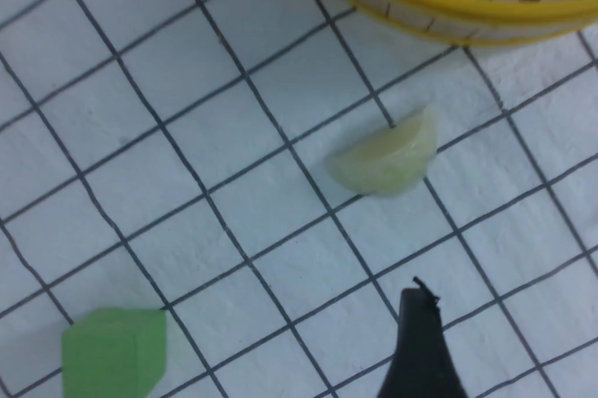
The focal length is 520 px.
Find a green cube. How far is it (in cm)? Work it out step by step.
Pixel: (115, 341)
Endpoints: (61, 353), (166, 353)
Apparent span = 166 − 61 = 105 px
True span ≈ 4.6 cm
Depth = focal length × true span / apparent span = 520 × 4.6 / 105 = 22.8 cm
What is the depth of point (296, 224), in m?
0.253
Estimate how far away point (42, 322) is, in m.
0.265
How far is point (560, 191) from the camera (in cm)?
24.6
